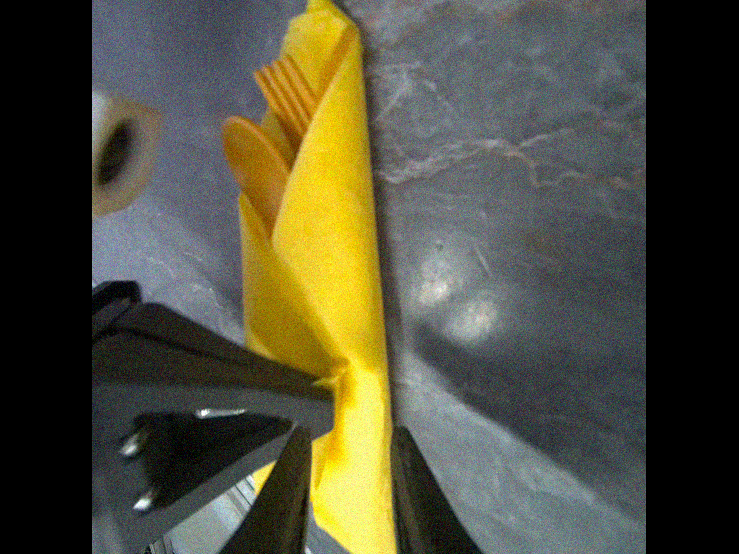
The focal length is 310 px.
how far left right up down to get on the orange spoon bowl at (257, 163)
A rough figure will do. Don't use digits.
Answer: One inch left, three inches up.
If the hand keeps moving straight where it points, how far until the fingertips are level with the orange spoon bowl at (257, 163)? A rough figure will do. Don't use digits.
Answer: Two inches.
